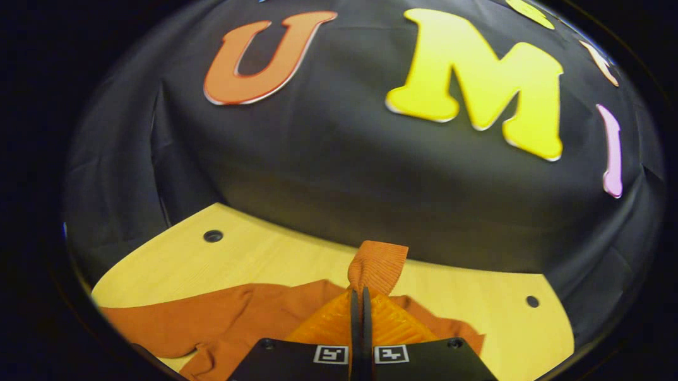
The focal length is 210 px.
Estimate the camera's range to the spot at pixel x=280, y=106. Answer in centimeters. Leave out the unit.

34.9

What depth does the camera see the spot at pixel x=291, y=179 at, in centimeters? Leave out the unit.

41.2

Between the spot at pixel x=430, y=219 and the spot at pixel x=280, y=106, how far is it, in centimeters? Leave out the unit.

39.1

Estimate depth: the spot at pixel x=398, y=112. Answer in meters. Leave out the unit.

0.307

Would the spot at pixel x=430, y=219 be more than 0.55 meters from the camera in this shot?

nope

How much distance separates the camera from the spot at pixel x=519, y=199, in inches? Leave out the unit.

11.4

